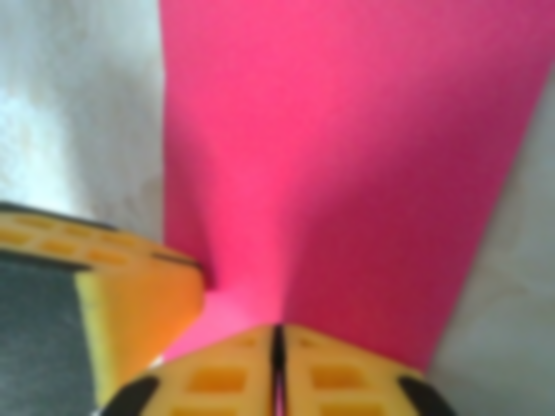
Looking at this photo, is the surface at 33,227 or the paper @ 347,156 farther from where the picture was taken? The surface at 33,227
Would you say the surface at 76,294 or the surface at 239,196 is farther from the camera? The surface at 239,196
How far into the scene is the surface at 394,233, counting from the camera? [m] About 0.070m
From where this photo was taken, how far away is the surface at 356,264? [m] About 0.078m
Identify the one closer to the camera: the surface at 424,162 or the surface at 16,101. The surface at 424,162
